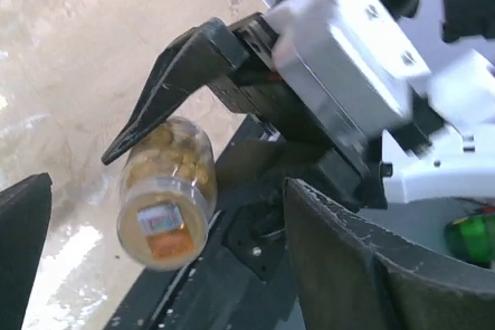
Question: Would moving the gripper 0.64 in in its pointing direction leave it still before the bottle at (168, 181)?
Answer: yes

